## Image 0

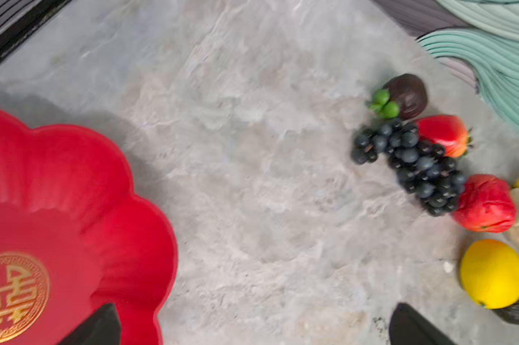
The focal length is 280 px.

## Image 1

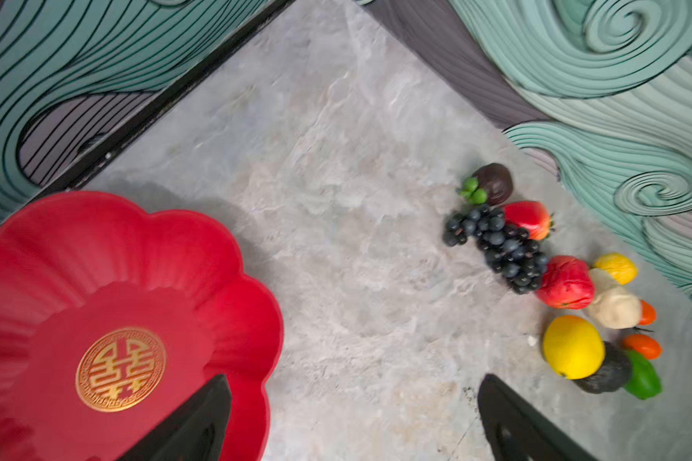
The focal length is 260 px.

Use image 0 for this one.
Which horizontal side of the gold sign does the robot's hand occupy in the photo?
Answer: right
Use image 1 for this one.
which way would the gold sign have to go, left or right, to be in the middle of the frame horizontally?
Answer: right
